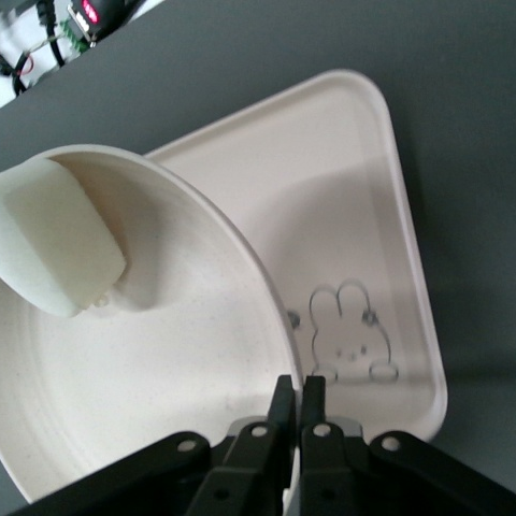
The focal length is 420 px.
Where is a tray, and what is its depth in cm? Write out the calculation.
Position in the image: (339, 215)
Opposite edges: (252, 107), (446, 384)
Apparent span = √((446 - 252)² + (384 - 107)²) = 338 px
Physical span ≈ 20.7 cm
Distance from the camera = focal length · physical span / apparent span = 420 · 20.7 / 338 = 25.7 cm
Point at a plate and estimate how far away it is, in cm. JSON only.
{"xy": [134, 409], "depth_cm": 21.6}
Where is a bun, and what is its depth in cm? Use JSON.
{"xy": [43, 242], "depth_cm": 16.9}
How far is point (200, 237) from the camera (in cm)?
18.2
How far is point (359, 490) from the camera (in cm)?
10.2
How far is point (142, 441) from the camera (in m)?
0.217
